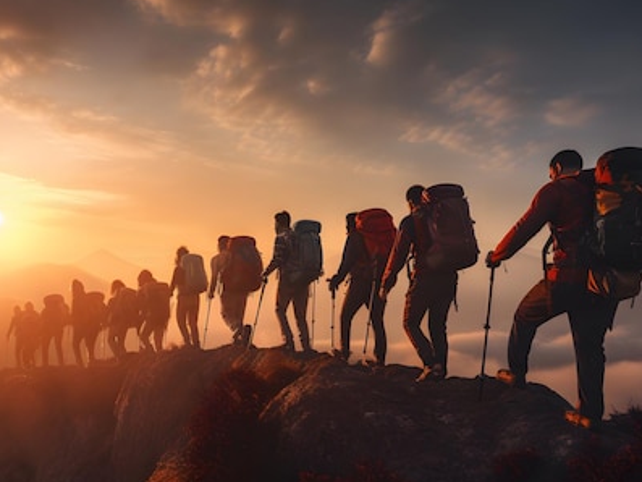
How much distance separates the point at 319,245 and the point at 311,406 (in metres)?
5.20

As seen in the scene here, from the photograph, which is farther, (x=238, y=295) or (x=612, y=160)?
(x=238, y=295)

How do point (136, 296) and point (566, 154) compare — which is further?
point (136, 296)

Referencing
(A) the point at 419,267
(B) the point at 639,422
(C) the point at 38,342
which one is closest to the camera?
(B) the point at 639,422

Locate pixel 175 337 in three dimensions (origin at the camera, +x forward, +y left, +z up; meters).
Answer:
(22.34, 7.05, -4.68)

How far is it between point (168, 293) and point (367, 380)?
1189cm

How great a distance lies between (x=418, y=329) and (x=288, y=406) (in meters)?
2.56

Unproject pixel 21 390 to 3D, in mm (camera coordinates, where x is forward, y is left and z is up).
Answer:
(23273, 15779, -7926)

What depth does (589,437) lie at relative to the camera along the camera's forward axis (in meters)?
6.03

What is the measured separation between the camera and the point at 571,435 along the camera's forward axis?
244 inches

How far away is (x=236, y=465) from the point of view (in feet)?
22.5

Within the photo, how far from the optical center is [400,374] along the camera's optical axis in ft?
30.7

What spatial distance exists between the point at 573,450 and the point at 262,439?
13.8 feet

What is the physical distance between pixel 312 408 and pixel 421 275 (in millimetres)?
2856

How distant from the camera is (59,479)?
19147 mm

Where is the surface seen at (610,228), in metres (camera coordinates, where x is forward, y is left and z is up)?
(6.04, -3.25, 0.11)

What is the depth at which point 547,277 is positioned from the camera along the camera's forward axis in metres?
6.69

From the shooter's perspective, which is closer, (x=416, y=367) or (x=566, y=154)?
(x=566, y=154)

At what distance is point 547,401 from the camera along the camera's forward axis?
7317mm

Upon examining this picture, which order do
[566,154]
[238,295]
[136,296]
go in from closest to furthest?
[566,154]
[238,295]
[136,296]

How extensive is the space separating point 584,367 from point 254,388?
534 centimetres

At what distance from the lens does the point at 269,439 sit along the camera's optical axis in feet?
24.7

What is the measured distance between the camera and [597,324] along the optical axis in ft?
21.2
